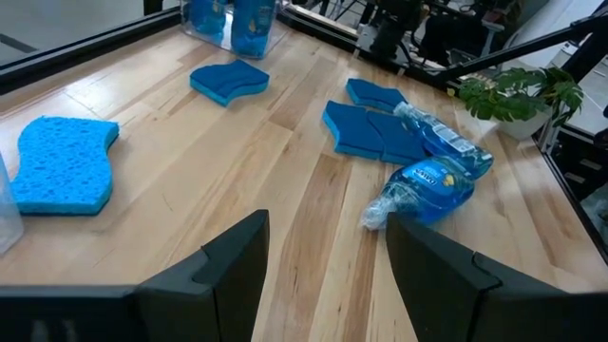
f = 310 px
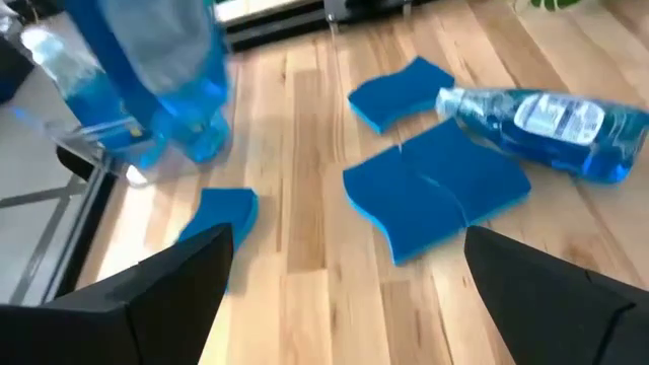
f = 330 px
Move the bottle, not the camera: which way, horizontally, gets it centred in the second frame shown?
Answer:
left
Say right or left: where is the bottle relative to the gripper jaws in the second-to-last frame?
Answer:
right
